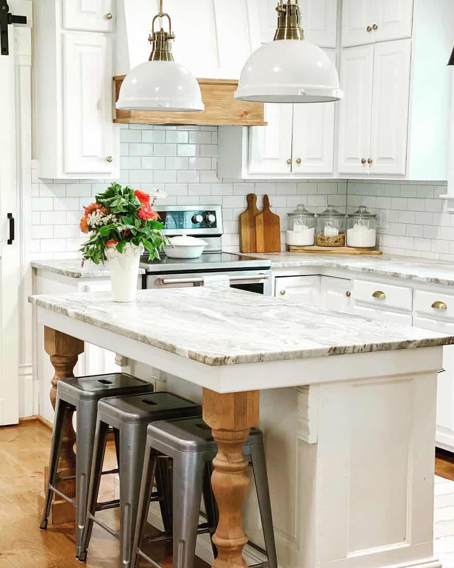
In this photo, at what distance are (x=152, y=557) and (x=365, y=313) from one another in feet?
8.12

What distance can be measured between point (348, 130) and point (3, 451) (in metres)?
3.03

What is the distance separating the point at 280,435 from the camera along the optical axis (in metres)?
3.28

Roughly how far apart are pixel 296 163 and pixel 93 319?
2.98 meters

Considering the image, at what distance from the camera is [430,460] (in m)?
3.32

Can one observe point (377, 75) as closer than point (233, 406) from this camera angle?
No

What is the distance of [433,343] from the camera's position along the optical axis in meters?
3.19

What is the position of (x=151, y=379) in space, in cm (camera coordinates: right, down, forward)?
(-35, 44, 423)

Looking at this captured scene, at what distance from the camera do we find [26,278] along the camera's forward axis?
18.8 feet

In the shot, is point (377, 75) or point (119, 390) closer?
point (119, 390)

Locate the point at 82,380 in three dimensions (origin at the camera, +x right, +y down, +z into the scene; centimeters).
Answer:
(-62, 42, 396)

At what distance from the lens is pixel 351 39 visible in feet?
20.2

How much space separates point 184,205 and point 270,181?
0.71m

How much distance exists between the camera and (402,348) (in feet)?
10.3

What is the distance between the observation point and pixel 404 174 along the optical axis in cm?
578

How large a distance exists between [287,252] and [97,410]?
3.08m

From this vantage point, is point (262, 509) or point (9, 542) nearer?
point (262, 509)

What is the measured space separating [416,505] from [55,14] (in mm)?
3559

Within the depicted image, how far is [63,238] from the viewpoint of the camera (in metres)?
5.85

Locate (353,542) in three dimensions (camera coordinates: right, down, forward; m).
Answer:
(0.44, 0.89, 3.18)

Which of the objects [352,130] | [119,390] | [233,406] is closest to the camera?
[233,406]

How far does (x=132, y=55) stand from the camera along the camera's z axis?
538cm

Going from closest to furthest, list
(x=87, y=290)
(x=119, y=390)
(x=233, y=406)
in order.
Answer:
1. (x=233, y=406)
2. (x=119, y=390)
3. (x=87, y=290)
